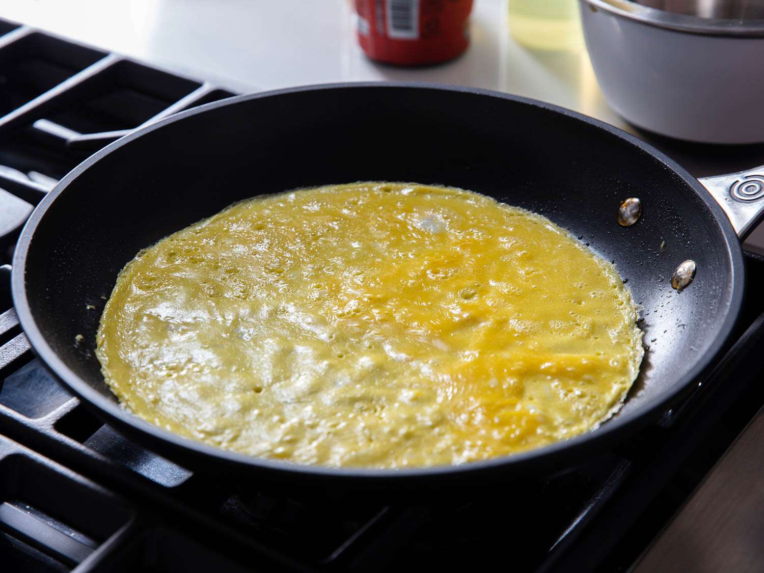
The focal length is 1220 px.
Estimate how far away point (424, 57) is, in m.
0.695
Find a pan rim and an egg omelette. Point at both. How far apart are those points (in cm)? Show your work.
Pan rim: at (374, 472), depth: about 39.3 cm
Egg omelette: at (371, 328), depth: about 51.6 cm
Gap in the image plane: about 4.2 cm
Depth gap = 51.6 - 39.3 = 12.3 cm
Straight-line distance = sqrt(gap in the image plane^2 + depth gap^2) = sqrt(4.2^2 + 12.3^2) = 13.0 cm
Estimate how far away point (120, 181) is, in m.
0.553
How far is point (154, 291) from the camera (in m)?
0.541
